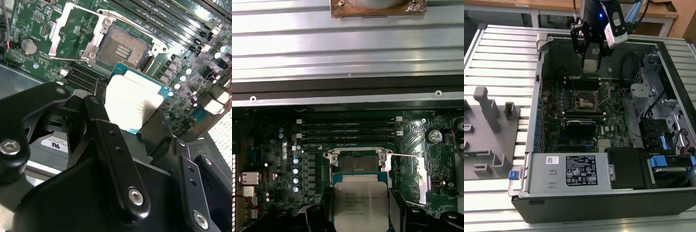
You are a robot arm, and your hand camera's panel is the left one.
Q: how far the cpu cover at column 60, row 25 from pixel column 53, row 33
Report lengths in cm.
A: 1.0cm.
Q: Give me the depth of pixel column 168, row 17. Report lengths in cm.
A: 23.1cm.
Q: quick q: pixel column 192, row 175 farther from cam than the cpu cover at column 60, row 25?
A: No.
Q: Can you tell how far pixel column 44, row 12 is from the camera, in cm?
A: 22.9cm.
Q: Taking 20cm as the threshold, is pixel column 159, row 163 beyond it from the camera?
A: No.
